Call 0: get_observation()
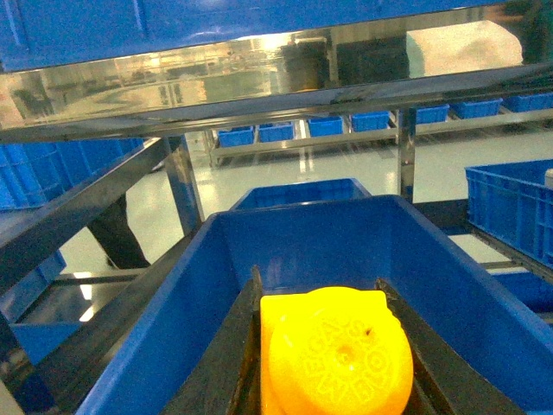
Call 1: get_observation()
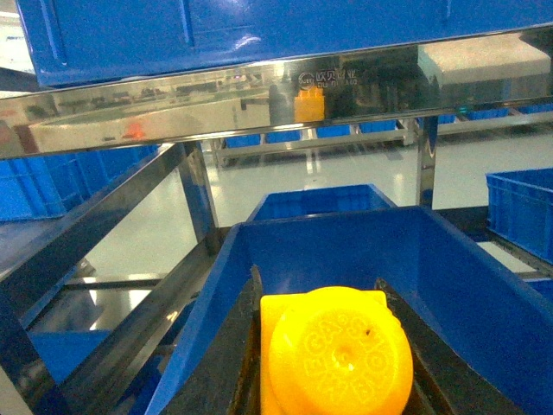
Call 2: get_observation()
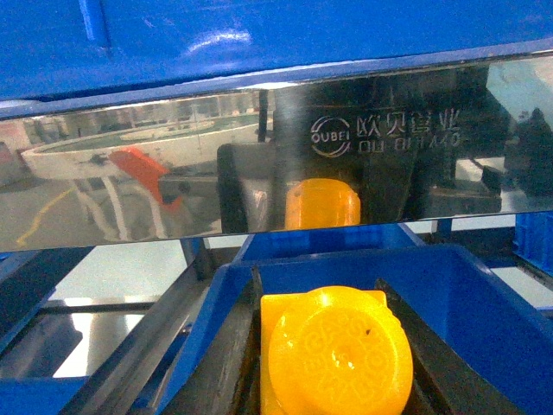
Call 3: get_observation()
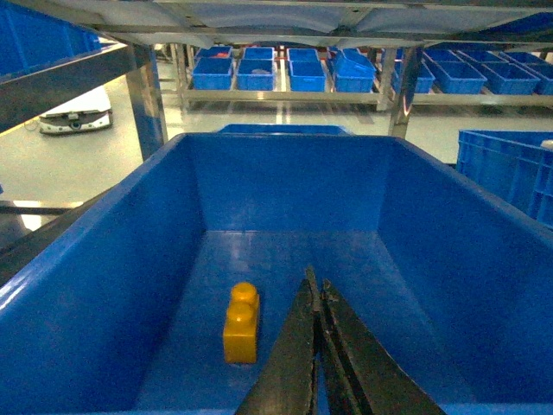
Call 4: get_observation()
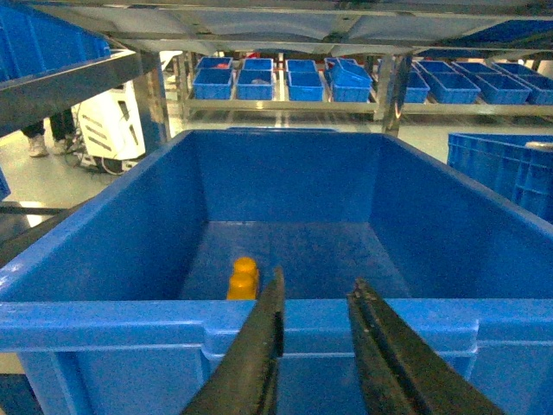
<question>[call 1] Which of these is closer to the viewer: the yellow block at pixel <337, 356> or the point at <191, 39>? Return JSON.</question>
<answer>{"estimate": "yellow block at pixel <337, 356>"}</answer>
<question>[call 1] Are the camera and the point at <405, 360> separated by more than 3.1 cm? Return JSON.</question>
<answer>{"estimate": true}</answer>
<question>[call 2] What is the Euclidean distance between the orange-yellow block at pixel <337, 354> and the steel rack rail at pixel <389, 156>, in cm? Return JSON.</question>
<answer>{"estimate_cm": 9.2}</answer>
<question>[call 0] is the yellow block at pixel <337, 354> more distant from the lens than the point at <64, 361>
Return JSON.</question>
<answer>{"estimate": false}</answer>
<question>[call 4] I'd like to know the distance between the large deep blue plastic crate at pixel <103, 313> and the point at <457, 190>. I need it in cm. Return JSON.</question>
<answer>{"estimate_cm": 33.2}</answer>
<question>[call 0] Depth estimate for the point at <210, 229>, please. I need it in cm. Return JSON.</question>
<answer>{"estimate_cm": 61.0}</answer>
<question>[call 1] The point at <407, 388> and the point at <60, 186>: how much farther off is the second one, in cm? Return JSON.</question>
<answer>{"estimate_cm": 53.9}</answer>
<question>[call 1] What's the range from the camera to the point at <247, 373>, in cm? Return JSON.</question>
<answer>{"estimate_cm": 6.9}</answer>
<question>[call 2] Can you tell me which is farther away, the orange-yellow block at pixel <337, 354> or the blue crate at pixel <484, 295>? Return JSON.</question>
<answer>{"estimate": "blue crate"}</answer>
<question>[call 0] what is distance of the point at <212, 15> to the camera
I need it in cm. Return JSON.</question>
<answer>{"estimate_cm": 25.8}</answer>
